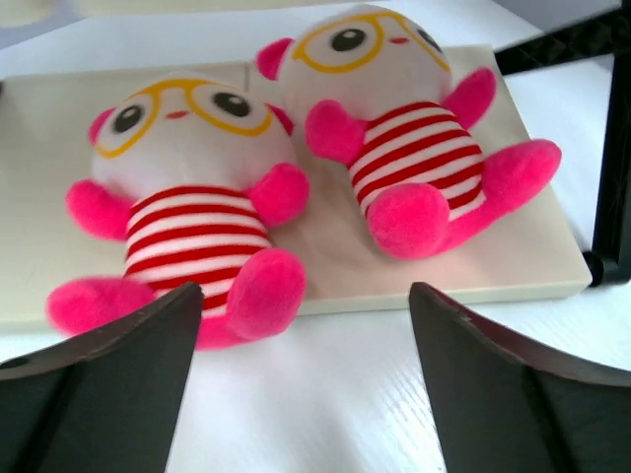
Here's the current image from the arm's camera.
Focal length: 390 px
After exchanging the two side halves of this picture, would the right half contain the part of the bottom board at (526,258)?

no

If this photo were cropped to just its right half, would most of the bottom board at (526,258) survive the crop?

yes

